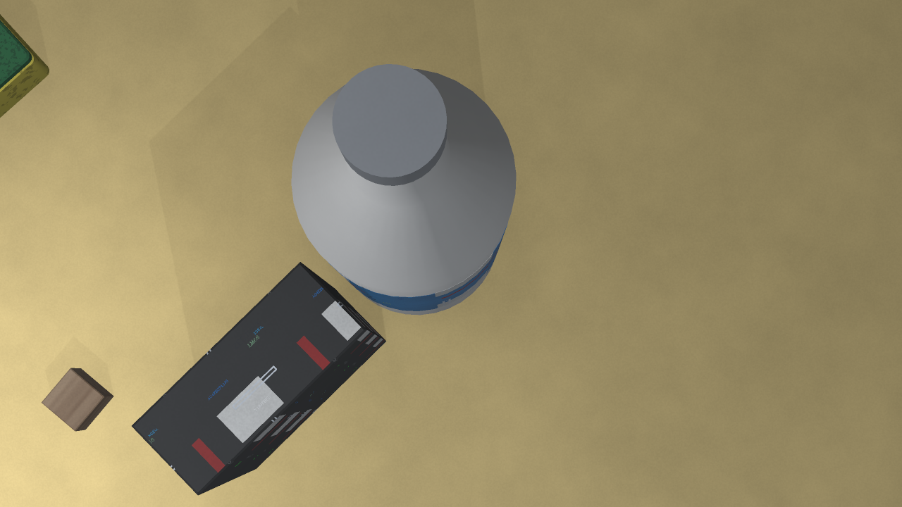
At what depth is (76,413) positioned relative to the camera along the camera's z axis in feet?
2.18

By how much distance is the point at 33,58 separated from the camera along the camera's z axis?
671mm

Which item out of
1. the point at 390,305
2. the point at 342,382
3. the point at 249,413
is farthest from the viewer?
the point at 342,382

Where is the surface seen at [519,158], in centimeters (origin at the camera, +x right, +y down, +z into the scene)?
(3.1, -4.4, 69.5)

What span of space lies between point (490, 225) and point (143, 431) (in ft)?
0.47

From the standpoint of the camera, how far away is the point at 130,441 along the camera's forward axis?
0.68 metres

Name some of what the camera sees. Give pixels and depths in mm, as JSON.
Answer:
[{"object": "bottle", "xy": [405, 187], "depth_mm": 418}, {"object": "box", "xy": [259, 382], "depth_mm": 529}]

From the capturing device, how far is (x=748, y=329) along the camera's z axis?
688mm

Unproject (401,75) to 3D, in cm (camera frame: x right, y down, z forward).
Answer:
(-1.3, -4.7, 39.3)

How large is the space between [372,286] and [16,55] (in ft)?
0.82

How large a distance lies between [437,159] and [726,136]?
321 millimetres

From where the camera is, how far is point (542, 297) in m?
0.69

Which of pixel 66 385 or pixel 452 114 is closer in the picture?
pixel 452 114

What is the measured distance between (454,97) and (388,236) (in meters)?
0.05

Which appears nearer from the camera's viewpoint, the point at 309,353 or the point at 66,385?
the point at 309,353

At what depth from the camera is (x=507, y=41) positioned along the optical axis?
2.295 ft

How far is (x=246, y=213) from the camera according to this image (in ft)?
2.27

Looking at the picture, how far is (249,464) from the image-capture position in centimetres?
61.7
